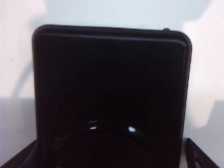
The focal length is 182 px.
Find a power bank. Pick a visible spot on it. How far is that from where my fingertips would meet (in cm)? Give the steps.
Where the fingertips would meet: pixel (113, 142), depth ≈ 9.6 cm
Power bank: pixel (110, 96), depth ≈ 8.1 cm
Forward = object depth - fingertip depth = 8.1 - 9.6 = -1.5 cm
Right of the fingertips ≈ 0.0 cm
Down from the fingertips ≈ -2.6 cm
Distance = sqrt(forward^2 + right^2 + down^2) = sqrt((-1.5)^2 + 0.0^2 + (-2.6)^2) = 3.0 cm
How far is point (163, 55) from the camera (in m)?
0.078
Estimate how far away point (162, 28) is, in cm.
8.9
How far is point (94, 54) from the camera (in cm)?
7.8
